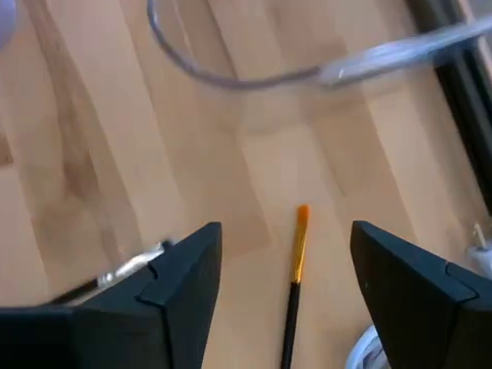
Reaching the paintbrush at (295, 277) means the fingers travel 0.01 metres to the right, 0.07 metres down and 0.07 metres forward.
